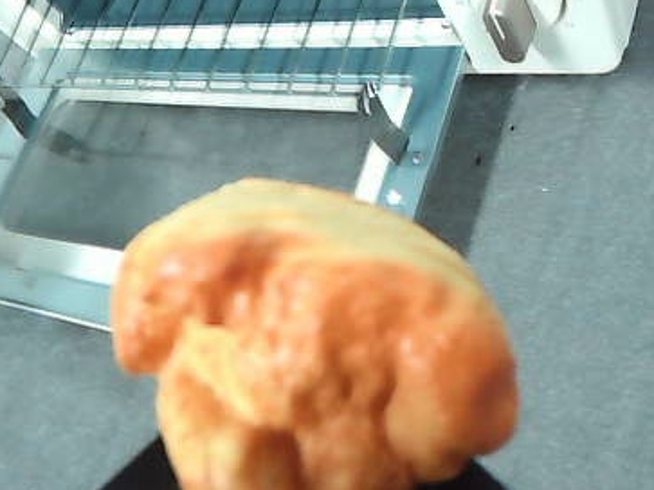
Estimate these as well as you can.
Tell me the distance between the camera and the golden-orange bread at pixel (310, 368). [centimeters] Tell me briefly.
I'd estimate 8.2 centimeters.
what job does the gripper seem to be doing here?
moving a piece of food at a toaster oven
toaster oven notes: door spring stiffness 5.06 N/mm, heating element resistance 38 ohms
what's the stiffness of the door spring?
the door spring stiffness is 5.06 N/mm.
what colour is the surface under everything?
grey
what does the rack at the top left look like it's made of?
it looks like it's made of thin metal wire.
